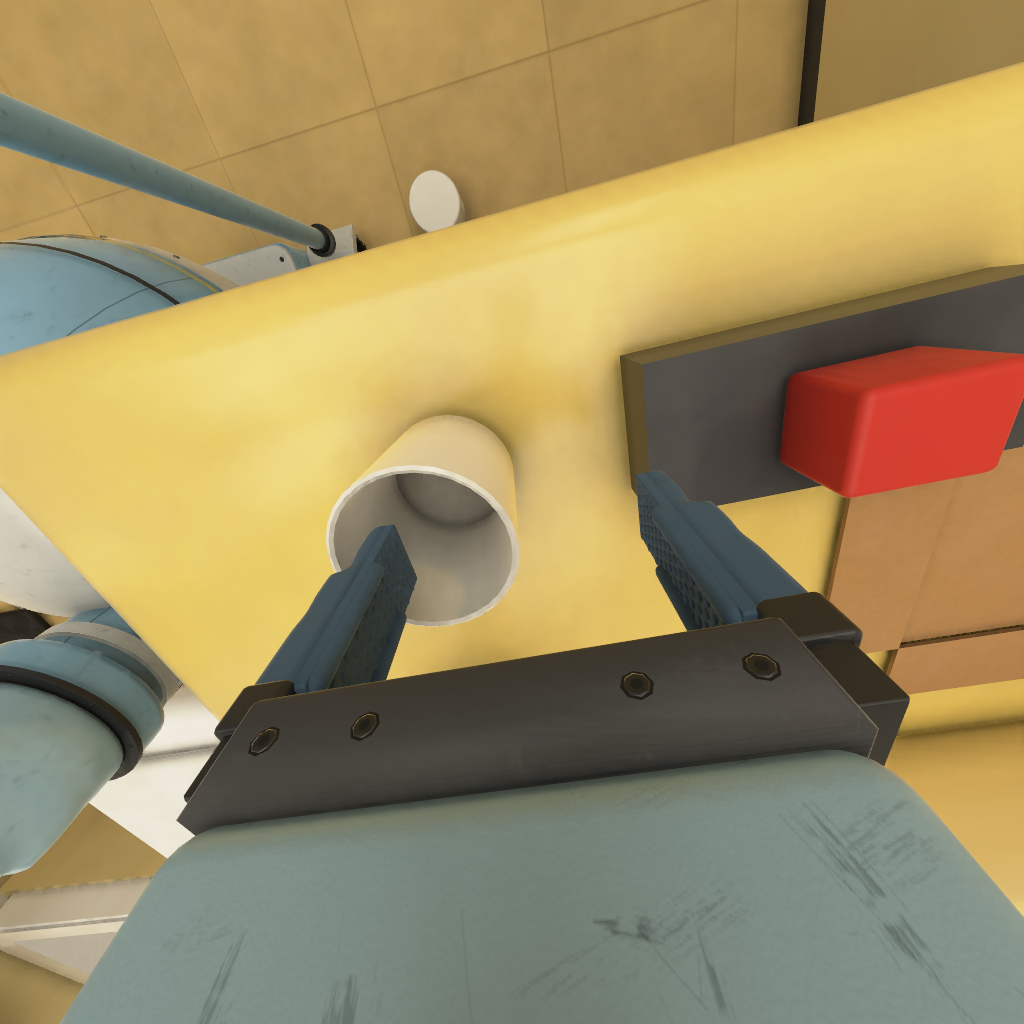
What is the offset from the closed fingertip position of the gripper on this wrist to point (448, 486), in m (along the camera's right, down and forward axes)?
(-0.042, -0.023, 0.083)

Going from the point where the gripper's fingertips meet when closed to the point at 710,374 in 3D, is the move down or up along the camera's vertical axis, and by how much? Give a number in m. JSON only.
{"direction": "up", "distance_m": 0.069}

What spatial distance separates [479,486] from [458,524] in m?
0.109

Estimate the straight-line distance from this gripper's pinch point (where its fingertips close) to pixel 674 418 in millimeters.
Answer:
94

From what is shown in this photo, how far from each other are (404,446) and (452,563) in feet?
0.250

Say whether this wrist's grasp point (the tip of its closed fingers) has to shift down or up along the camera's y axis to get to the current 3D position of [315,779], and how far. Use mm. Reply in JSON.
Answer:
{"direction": "down", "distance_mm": 32}

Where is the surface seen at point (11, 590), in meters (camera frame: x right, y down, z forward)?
(-0.539, 0.085, 0.409)

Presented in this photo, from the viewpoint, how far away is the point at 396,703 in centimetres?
6.3

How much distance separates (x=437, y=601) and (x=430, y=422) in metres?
0.094

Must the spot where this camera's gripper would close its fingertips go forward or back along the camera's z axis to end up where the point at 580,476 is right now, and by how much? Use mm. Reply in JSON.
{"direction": "forward", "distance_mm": 83}

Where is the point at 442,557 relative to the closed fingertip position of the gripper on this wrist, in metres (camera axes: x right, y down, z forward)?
(-0.043, 0.019, 0.066)

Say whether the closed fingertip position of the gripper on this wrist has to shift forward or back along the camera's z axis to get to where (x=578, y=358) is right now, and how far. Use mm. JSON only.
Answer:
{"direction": "forward", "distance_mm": 52}

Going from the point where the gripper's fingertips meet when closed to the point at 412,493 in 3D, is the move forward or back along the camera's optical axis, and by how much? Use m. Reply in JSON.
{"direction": "forward", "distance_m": 0.085}

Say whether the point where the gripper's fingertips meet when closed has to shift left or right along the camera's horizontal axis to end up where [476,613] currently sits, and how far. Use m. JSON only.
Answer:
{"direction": "left", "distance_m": 0.019}

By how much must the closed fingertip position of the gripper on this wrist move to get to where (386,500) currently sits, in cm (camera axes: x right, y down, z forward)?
(-7.4, -1.4, 6.4)

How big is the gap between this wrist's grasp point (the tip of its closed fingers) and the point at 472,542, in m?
0.081

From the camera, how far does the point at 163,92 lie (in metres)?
0.771

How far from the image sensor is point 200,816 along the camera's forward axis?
5.4 centimetres

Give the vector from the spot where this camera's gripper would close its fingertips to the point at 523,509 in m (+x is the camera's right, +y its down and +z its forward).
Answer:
(0.005, -0.009, 0.094)

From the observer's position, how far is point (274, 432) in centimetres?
22.4
